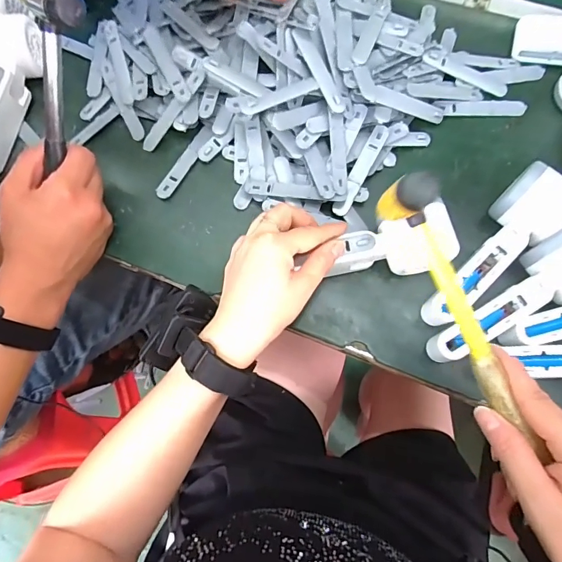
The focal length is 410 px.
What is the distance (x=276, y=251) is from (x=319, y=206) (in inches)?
4.64

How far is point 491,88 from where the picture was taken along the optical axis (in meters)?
0.432

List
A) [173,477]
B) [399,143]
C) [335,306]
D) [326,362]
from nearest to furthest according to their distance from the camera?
[173,477] → [335,306] → [399,143] → [326,362]

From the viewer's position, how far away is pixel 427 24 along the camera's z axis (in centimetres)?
44.7

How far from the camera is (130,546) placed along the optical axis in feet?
1.011

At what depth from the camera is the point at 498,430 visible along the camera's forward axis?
0.862ft

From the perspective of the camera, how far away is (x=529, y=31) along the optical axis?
0.435 metres

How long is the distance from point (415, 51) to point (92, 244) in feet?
1.168

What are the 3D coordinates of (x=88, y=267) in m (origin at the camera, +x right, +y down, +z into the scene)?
(-0.178, -0.012, 0.383)

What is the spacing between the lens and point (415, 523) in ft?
1.437

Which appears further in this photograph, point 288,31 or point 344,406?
point 344,406

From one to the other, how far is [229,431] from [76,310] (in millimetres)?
259

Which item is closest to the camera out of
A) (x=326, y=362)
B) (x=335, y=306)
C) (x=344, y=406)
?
(x=335, y=306)

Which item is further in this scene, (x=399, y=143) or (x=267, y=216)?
(x=399, y=143)

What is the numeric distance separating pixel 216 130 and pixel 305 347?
27.8cm

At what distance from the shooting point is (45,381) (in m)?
0.546

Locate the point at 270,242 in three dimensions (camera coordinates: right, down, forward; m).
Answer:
(-0.007, -0.027, 0.298)

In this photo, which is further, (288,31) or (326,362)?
(326,362)

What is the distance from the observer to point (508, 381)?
0.865 ft

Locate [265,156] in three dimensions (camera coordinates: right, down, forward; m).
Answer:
(-0.015, -0.121, 0.401)

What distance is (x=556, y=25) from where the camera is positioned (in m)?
0.421

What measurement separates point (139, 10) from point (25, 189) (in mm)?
253

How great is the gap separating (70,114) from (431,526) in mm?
584
